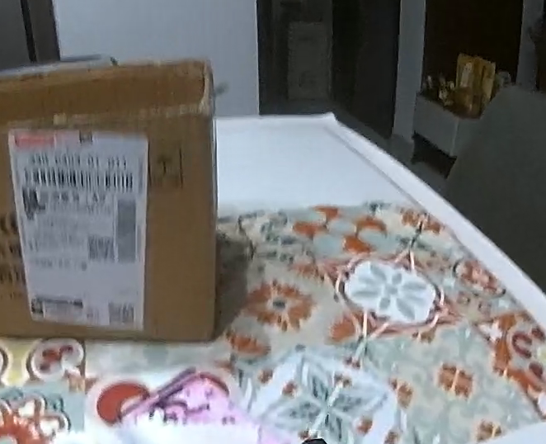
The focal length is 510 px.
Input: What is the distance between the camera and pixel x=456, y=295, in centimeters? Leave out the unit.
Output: 38.7
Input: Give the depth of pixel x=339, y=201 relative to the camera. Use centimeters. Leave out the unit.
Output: 51.5
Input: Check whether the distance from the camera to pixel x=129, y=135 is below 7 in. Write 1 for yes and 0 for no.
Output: 0
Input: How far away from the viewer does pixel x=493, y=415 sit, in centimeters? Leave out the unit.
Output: 27.9
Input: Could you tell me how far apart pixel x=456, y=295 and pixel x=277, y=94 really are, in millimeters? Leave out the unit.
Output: 3399
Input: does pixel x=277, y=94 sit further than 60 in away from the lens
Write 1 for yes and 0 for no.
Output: 1
